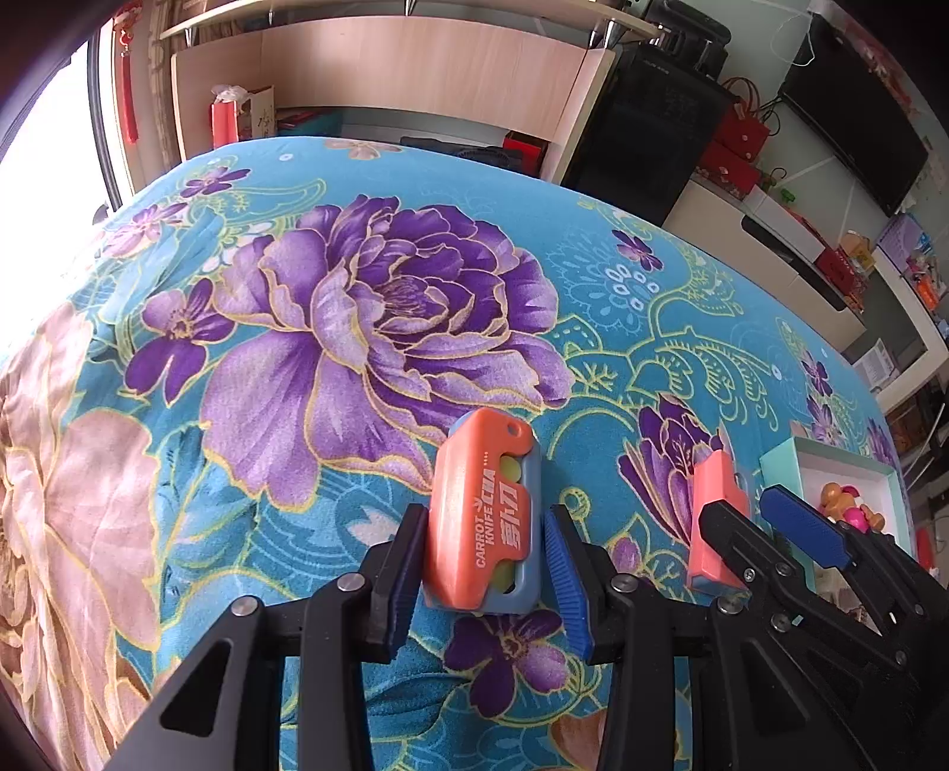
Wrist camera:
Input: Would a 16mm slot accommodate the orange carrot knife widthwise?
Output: no
